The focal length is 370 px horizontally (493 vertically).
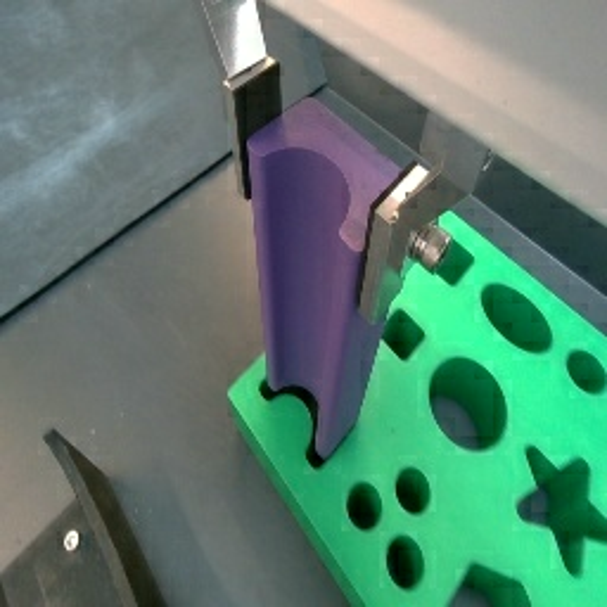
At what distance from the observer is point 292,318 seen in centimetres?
19.9

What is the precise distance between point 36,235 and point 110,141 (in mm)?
102

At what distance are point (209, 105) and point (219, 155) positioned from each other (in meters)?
0.044

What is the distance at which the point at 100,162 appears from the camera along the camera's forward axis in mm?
382

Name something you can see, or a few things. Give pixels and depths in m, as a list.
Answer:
- board [473,487]: 0.229 m

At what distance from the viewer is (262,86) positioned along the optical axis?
13.5cm

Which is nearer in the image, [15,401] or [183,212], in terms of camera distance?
[15,401]

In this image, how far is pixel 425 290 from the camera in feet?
0.968

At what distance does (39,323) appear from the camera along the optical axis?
1.141 ft

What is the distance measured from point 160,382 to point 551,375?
1.000 ft

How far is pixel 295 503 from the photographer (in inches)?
9.43

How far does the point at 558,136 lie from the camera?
0.062 metres

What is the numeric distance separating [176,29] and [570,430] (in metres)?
0.468

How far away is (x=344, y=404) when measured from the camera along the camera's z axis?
0.644 ft

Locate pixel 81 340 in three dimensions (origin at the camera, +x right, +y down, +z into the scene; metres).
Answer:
(-0.198, 0.025, 0.339)

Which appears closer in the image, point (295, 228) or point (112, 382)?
point (295, 228)

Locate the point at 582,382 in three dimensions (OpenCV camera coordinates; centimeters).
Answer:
(21.8, 4.5, 28.0)

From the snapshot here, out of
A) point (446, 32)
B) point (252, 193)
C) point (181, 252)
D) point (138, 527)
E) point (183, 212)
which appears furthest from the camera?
point (183, 212)
